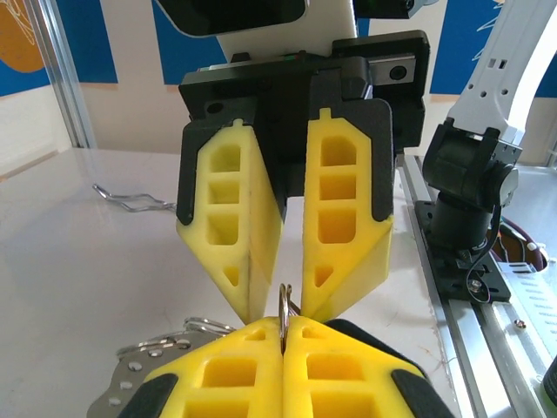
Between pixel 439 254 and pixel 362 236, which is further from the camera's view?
pixel 439 254

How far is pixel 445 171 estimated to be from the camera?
14.21 inches

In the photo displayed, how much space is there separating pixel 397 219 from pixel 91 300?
39.6cm

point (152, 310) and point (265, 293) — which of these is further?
point (152, 310)

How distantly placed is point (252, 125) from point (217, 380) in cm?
7.8

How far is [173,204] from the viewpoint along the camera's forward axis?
0.522m

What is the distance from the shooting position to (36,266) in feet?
1.330

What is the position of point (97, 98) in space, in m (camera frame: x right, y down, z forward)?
(-0.419, -0.252, 0.781)

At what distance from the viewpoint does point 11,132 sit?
66.3 cm

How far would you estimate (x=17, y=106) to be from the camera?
0.671 metres

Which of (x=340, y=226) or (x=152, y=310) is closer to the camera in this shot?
(x=340, y=226)

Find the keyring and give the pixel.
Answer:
[284,305]

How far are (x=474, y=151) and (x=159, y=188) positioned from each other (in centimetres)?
46.3

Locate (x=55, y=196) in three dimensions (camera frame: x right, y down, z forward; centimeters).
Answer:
(-36.9, -2.0, 56.0)

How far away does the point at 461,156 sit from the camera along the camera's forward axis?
13.63 inches

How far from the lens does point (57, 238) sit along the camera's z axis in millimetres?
455

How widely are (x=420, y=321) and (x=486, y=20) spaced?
527 millimetres

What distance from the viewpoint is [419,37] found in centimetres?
11.8
